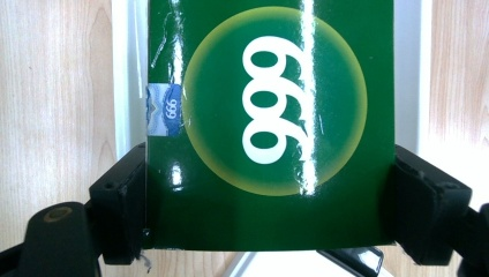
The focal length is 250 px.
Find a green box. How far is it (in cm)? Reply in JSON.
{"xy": [270, 88], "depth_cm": 7.7}
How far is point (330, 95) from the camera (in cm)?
7.7
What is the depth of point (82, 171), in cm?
24.1
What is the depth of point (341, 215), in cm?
7.9
